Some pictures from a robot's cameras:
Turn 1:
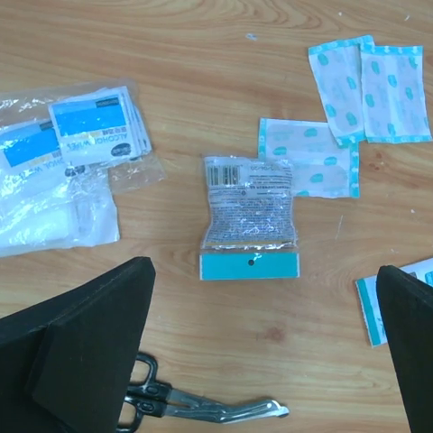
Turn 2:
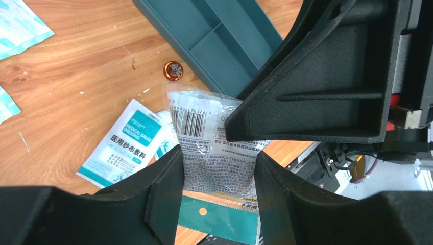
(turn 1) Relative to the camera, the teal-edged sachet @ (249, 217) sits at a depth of 30.4 centimetres.
